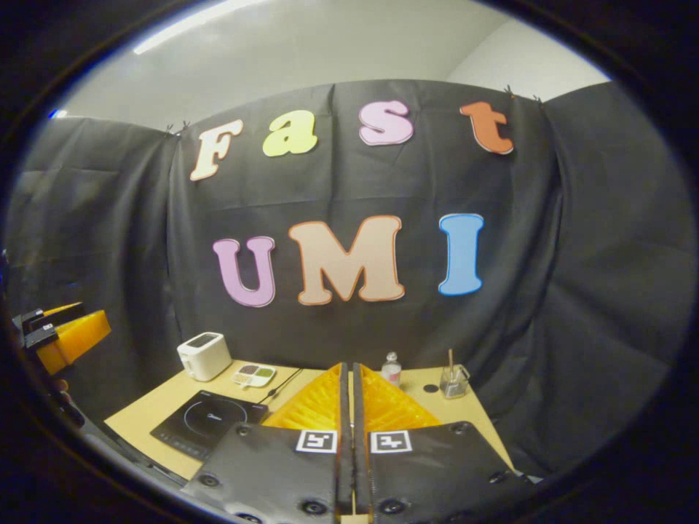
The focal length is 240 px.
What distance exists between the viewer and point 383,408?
0.086 metres

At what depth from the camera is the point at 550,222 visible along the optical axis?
642 millimetres

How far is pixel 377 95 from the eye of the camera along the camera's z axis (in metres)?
0.728

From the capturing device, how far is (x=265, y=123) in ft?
2.515

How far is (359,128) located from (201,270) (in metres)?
0.898

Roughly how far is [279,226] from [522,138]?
3.518 feet

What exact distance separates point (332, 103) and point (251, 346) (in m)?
1.190

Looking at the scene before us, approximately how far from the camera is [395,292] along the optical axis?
77.5cm

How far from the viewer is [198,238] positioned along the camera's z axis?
2.733ft

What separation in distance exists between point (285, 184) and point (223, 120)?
58.4 centimetres

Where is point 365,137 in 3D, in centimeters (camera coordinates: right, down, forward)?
(5.9, -52.5, 76.1)

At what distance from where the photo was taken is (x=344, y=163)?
0.765 metres

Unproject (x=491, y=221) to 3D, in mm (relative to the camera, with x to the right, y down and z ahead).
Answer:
(504, -166, 712)

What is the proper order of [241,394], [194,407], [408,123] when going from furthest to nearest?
[408,123] > [241,394] > [194,407]

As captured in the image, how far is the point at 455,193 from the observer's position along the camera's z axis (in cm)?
72.3

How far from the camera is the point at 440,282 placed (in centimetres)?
75.7

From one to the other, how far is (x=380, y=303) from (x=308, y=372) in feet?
1.423

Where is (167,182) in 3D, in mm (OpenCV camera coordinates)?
(-931, -470, 865)

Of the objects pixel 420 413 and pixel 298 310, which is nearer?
pixel 420 413

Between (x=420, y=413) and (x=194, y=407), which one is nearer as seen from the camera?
(x=420, y=413)

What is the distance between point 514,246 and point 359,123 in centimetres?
77.0

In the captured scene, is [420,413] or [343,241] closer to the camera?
[420,413]

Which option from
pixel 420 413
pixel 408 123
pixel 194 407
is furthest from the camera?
pixel 408 123
